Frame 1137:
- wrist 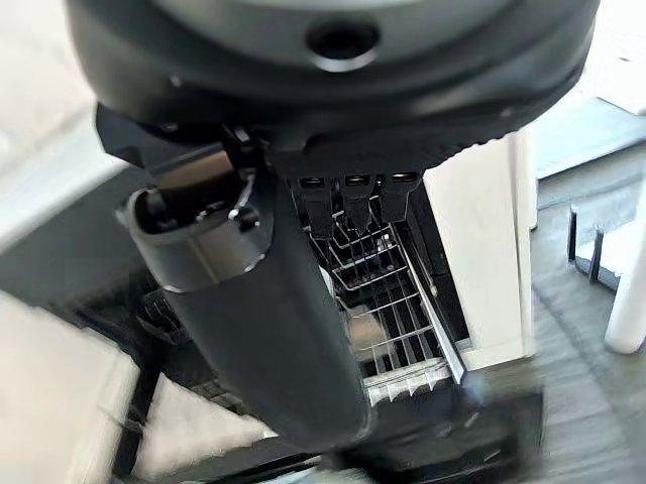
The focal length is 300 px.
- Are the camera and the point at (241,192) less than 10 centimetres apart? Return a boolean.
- true
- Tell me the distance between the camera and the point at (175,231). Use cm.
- Roughly 6.3 centimetres from the viewpoint.
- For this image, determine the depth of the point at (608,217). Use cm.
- It's roughly 80.0 centimetres from the lens.
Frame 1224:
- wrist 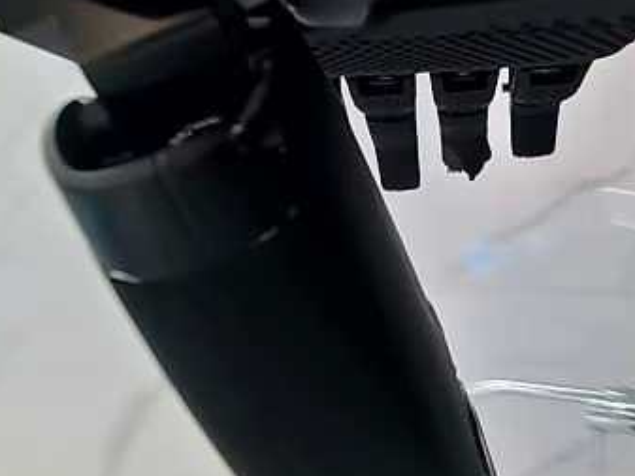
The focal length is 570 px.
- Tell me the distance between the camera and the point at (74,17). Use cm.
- 6.1 centimetres from the camera.
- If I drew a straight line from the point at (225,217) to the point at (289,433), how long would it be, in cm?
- Somewhere around 3.5 centimetres.
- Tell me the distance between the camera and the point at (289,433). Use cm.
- About 8.2 centimetres.
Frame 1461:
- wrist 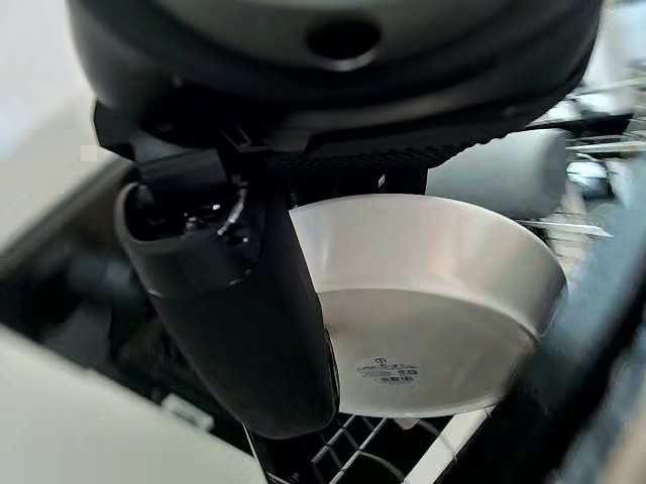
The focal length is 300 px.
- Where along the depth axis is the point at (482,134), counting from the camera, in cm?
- The camera is 5.9 centimetres from the point at (482,134).
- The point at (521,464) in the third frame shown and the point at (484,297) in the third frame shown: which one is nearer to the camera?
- That's the point at (484,297) in the third frame shown.
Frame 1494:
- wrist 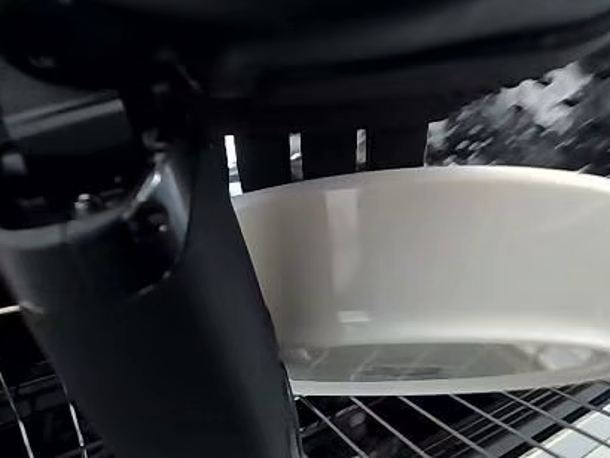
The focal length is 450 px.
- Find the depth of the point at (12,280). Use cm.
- Roughly 6.3 centimetres from the viewpoint.
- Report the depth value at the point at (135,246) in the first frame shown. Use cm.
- 37.6 centimetres.
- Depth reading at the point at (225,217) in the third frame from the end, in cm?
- The point at (225,217) in the third frame from the end sits about 6.6 centimetres away.
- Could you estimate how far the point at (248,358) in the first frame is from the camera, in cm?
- Estimated at 8.1 centimetres.
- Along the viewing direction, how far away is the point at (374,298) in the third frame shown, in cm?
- It's roughly 9.6 centimetres from the lens.
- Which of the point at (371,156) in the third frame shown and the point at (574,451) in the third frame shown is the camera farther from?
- The point at (574,451) in the third frame shown.
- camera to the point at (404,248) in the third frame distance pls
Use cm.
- 9.4 centimetres.
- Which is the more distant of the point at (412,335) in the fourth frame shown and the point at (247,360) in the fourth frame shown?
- The point at (412,335) in the fourth frame shown is the more distant one.
